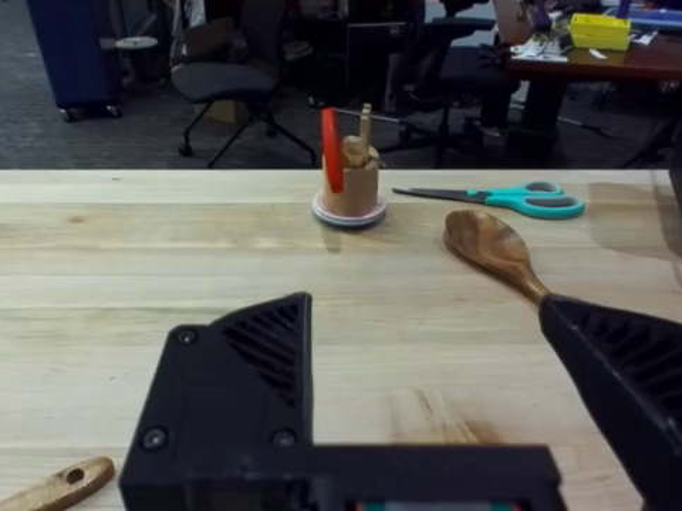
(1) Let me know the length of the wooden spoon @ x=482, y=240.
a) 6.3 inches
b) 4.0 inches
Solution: b)
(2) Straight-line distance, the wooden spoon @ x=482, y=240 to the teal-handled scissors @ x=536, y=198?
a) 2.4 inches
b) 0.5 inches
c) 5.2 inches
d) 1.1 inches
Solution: c)
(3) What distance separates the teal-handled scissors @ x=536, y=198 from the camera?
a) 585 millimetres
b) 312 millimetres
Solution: a)
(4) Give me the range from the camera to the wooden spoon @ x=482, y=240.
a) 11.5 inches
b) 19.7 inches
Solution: b)
